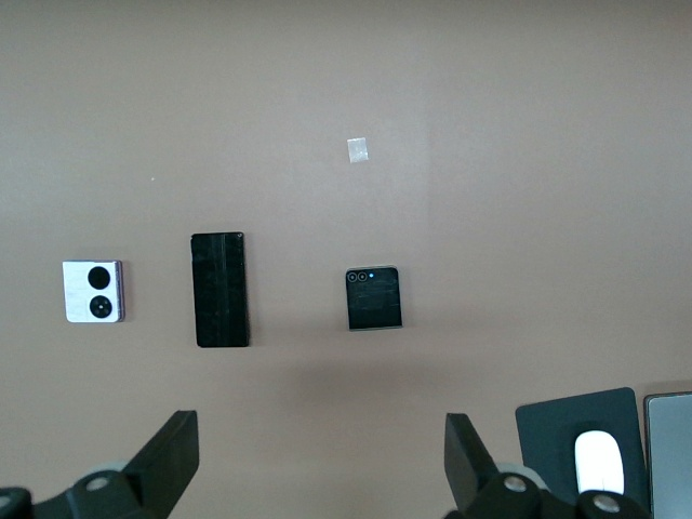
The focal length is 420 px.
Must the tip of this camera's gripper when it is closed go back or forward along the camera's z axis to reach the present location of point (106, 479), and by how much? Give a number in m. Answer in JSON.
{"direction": "back", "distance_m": 0.058}

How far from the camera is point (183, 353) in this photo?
1.926 feet

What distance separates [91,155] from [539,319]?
646 mm

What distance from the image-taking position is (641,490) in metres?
0.574

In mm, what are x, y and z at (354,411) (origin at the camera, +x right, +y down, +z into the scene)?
(7, 205, 583)

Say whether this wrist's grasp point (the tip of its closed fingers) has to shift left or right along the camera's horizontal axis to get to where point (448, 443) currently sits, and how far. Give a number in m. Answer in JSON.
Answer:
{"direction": "right", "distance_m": 0.044}

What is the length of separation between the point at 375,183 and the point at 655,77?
0.376 metres

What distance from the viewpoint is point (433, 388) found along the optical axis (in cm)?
57.6

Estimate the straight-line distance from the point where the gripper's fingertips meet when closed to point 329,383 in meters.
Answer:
0.430

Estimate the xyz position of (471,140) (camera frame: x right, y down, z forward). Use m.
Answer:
(0.159, -0.161, 0.542)

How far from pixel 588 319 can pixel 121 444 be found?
26.74 inches

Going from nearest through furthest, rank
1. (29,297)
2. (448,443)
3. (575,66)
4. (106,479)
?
(106,479)
(448,443)
(575,66)
(29,297)

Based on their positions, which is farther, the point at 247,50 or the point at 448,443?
the point at 247,50

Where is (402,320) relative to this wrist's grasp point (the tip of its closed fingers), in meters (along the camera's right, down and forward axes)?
(0.083, 0.014, 0.405)

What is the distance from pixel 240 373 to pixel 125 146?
34.7 centimetres

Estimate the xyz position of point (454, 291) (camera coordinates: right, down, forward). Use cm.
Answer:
(14.1, 3.6, 56.2)

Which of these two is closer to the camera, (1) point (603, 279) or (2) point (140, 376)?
(1) point (603, 279)

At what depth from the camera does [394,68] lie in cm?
53.7

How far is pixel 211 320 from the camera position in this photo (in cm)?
57.4

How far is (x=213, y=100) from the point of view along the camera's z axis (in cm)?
55.1

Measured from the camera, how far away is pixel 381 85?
540 mm

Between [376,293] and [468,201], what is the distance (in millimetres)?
171

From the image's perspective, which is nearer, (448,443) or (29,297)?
(448,443)

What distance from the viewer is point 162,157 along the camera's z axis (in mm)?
562

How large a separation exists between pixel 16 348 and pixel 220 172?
39.2cm

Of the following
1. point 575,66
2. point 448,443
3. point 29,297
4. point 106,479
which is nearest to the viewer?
point 106,479

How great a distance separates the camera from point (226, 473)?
23.59 inches
